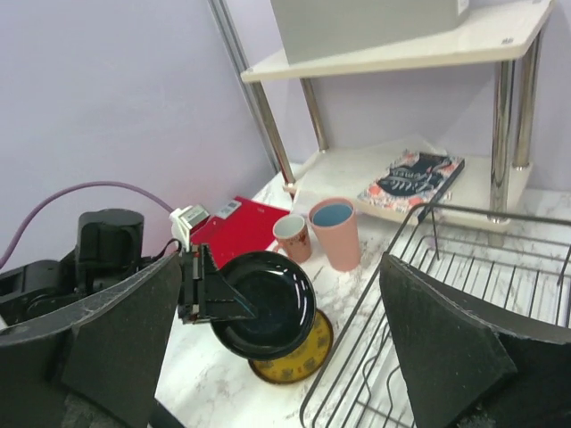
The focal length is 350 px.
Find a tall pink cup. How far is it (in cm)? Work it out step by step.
Location: (332, 218)
Edges: (324, 201), (357, 265)
Size in the image = √((357 − 324)² + (265 − 201)²) = 72 px
Real size ≈ 14.0 cm
Depth = focal length × real size / size in the image = 350 × 14.0 / 72 = 68.1 cm
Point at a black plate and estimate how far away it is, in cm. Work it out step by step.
Location: (277, 285)
Edges: (256, 360), (274, 252)
Size in the image = √((274 − 256)² + (360 − 252)²) = 109 px
Real size ≈ 15.3 cm
Depth = focal length × real size / size in the image = 350 × 15.3 / 109 = 49.1 cm
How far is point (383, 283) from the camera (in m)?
0.145
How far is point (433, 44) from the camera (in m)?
0.500
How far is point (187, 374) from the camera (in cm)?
60.9
